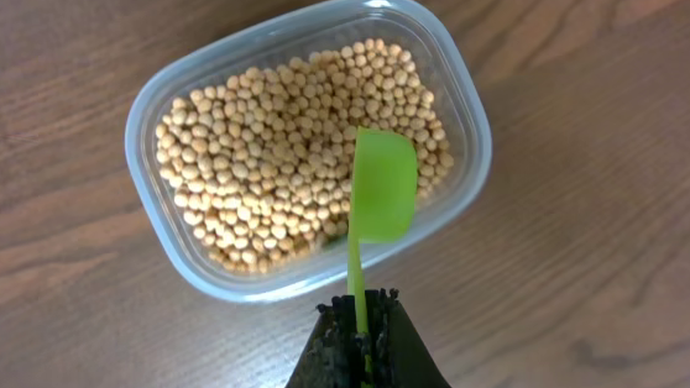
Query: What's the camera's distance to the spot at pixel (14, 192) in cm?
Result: 24.0
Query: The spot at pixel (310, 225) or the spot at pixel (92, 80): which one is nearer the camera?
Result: spot at pixel (310, 225)
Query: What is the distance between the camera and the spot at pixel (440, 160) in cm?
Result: 21.2
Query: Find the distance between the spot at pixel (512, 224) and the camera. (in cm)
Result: 26.7
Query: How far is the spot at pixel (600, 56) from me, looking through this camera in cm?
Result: 27.9
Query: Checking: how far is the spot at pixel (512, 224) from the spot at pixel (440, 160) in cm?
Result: 9.1
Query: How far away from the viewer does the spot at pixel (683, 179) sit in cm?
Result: 28.0
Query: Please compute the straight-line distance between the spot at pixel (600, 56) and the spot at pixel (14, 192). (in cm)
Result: 39.2
